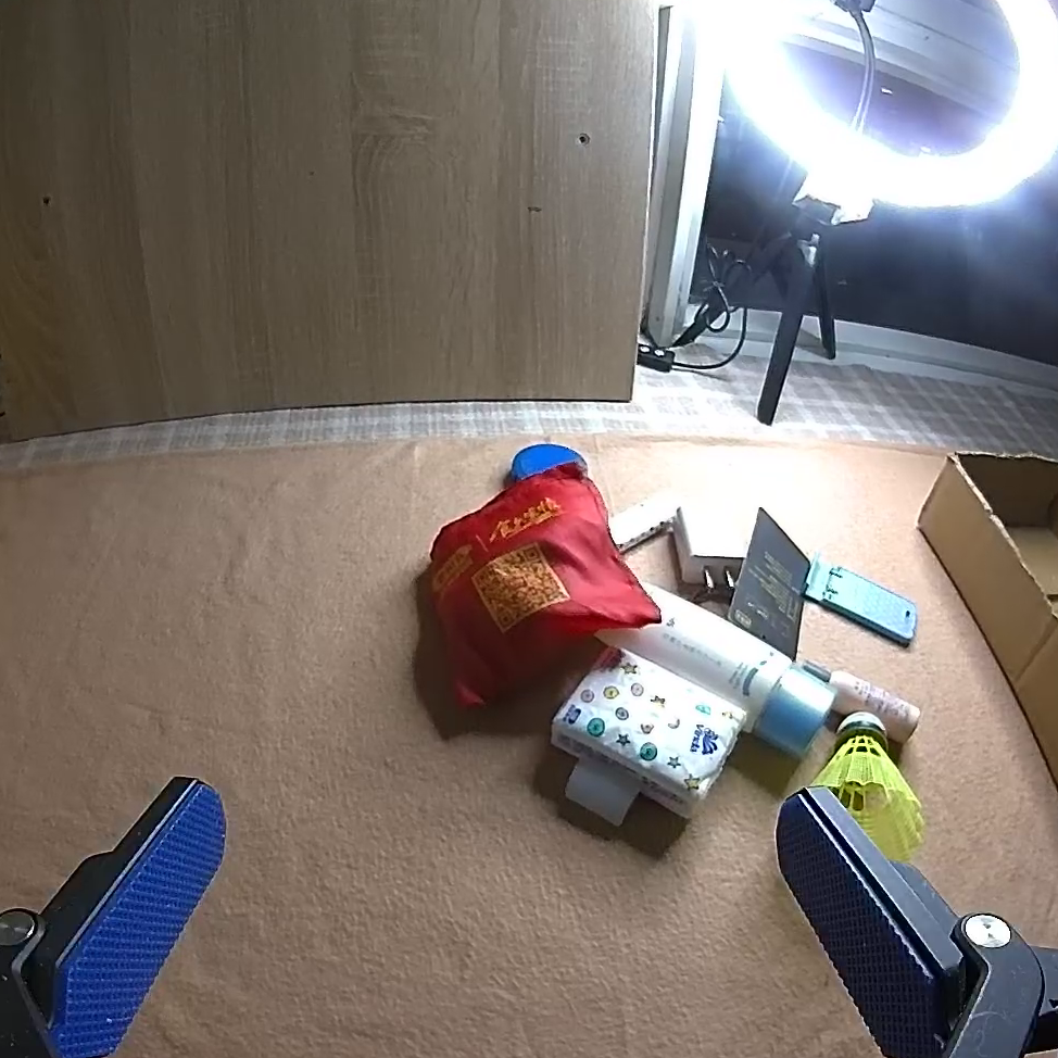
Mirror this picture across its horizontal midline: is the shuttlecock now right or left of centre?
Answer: right
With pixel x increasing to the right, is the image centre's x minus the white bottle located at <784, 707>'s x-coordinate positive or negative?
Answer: negative
